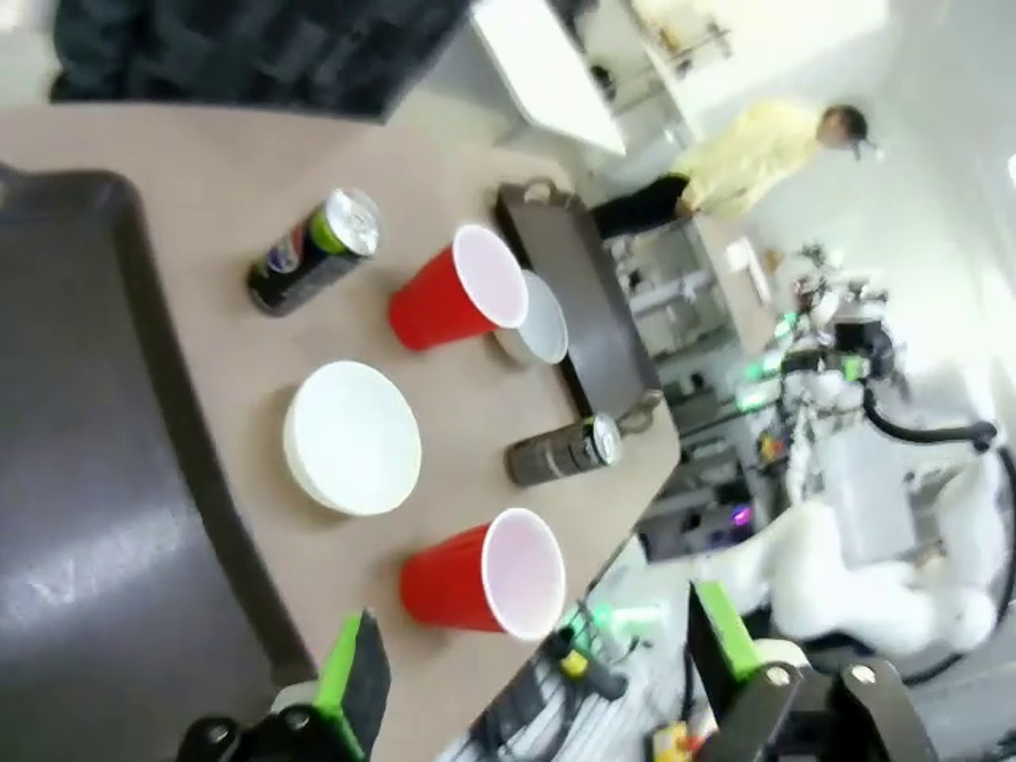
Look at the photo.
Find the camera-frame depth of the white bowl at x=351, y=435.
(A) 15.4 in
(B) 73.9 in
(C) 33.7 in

A

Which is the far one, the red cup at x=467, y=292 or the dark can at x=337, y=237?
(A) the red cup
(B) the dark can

A

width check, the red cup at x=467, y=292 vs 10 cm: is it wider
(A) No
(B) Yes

A

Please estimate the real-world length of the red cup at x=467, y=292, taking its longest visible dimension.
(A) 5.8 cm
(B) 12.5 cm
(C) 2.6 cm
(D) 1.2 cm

B

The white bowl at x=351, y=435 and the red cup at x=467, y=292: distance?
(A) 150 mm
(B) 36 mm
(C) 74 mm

A

